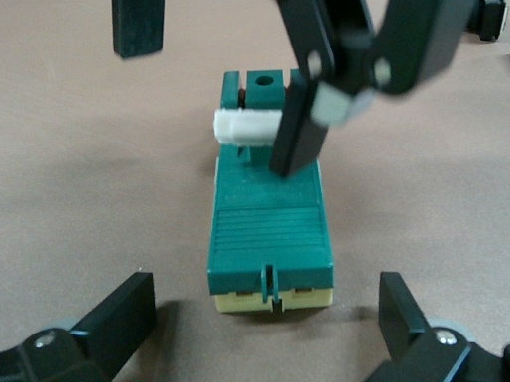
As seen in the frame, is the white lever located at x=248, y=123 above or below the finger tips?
above
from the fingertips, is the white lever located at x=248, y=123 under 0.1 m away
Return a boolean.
true
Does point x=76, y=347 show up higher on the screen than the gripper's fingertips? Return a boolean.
false
